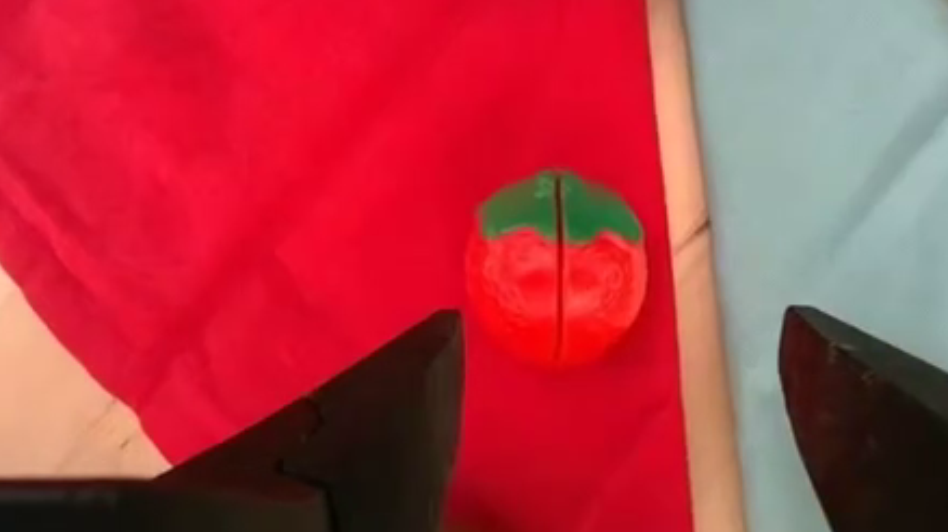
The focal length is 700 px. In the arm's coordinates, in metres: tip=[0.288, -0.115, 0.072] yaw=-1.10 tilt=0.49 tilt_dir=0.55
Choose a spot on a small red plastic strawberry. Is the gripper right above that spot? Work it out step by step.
Small red plastic strawberry: at (557, 269)
Going straight down, the gripper lands at: (597, 333)
Offset right in the image ~ -0.008 m
Offset up in the image ~ 0.014 m
Image right, in the arm's axes = (cos(yaw), sin(yaw)) = (cos(-1.10), sin(-1.10)) = (0.454, -0.891)
Image up, in the arm's axes = (-sin(yaw), cos(yaw)) = (0.891, 0.454)
Move = offset right * image right + offset up * image up = -0.008 * (0.454, -0.891) + 0.014 * (0.891, 0.454) = (0.009, 0.013) m
Goal = tip + move = (0.288, -0.115) + (0.009, 0.013) = (0.297, -0.102) m
Distance to move = sqrt(0.009**2 + 0.013**2) = 0.016 m
Lined up (within 0.02 m)? 0.016 < 0.02, so yes
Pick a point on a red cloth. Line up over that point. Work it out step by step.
Red cloth: at (232, 59)
Going straight down, the gripper lands at: (597, 333)
Offset right in the image ~ -0.105 m
Offset up in the image ~ 0.079 m
Image right, in the arm's axes = (cos(yaw), sin(yaw)) = (cos(-1.10), sin(-1.10)) = (0.454, -0.891)
Image up, in the arm's axes = (-sin(yaw), cos(yaw)) = (0.891, 0.454)
Move = offset right * image right + offset up * image up = -0.105 * (0.454, -0.891) + 0.079 * (0.891, 0.454) = (0.023, 0.129) m
Goal = tip + move = (0.288, -0.115) + (0.023, 0.129) = (0.311, 0.014) m
Distance to move = sqrt(0.023**2 + 0.129**2) = 0.131 m
Already lined up (within 0.02 m)? 0.131 >= 0.02, so no
